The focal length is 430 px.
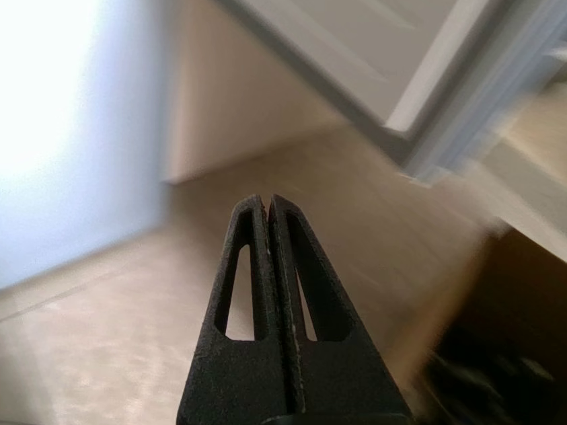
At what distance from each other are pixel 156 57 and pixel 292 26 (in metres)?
0.422

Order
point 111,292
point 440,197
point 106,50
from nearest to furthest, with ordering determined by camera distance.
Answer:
point 106,50 < point 111,292 < point 440,197

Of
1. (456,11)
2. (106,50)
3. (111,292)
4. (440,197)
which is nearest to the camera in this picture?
(456,11)

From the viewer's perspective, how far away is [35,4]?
609 mm

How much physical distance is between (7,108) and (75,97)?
0.385 feet

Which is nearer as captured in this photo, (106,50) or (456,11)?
(456,11)

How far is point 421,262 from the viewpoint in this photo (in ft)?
4.773

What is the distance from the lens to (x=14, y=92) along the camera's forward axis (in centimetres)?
67.9

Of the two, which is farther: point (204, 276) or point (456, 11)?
point (204, 276)

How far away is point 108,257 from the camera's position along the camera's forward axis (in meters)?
1.173

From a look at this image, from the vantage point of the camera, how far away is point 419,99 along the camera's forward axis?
0.414 meters

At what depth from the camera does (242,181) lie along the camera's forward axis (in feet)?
4.767

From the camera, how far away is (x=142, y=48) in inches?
30.79

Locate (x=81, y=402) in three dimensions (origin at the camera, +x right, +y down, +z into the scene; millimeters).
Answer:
(-468, 440, 948)

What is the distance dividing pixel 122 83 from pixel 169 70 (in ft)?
0.334

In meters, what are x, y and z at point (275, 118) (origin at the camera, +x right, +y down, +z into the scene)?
(-0.030, -0.290, 1.354)

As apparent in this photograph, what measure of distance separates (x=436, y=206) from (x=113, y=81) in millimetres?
1210

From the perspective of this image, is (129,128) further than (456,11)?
Yes

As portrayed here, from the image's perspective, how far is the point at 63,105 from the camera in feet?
2.485

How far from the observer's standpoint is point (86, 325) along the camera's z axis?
1.050 m

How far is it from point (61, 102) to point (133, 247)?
549 mm

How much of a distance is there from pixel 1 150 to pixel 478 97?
761 mm

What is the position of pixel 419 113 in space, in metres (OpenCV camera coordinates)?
(0.123, -0.090, 0.421)
